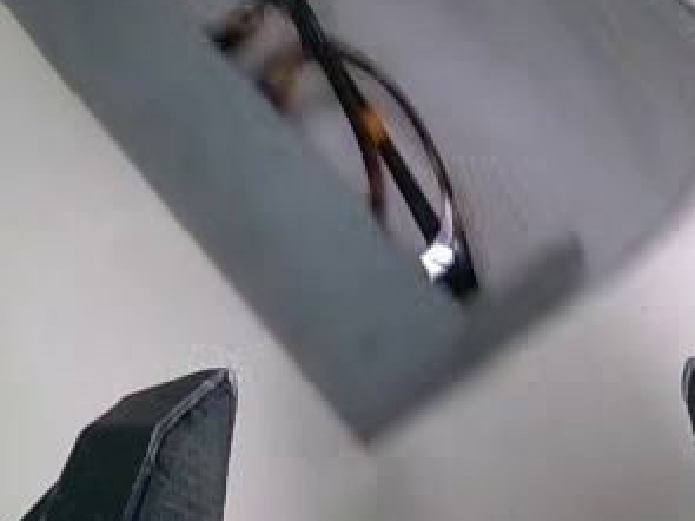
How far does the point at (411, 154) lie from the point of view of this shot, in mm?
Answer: around 207 millimeters
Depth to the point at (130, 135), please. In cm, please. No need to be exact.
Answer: around 19 centimeters
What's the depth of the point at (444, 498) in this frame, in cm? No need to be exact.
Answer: around 16 centimeters
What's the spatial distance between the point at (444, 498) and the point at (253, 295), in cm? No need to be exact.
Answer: around 5 centimeters
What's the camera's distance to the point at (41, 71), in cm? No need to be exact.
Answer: around 21 centimeters
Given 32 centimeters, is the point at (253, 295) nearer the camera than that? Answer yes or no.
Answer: yes
